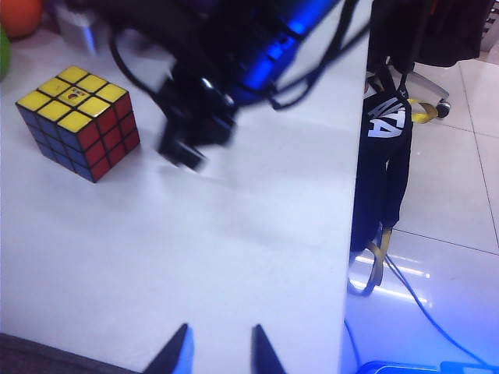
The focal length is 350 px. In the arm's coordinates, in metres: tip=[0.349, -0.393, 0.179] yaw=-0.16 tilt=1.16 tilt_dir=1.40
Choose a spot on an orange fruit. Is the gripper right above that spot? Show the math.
Orange fruit: at (19, 15)
Where the gripper would land: below the image
Gap right in the image ≈ -0.230 m
Gap up in the image ≈ 0.323 m
Image right, in the arm's axes = (cos(yaw), sin(yaw)) = (cos(-0.16), sin(-0.16)) = (0.987, -0.159)
Image up, in the arm's axes = (-sin(yaw), cos(yaw)) = (0.159, 0.987)
Move = gap right × image right + gap up × image up = -0.230 × (0.987, -0.159) + 0.323 × (0.159, 0.987) = (-0.176, 0.355) m
Target = tip + move = (0.349, -0.393) + (-0.176, 0.355) = (0.173, -0.038) m
Length of the move = √((-0.176)² + 0.355²) = 0.396 m
Lined up (within 0.02 m)? 0.396 ≥ 0.02, so no
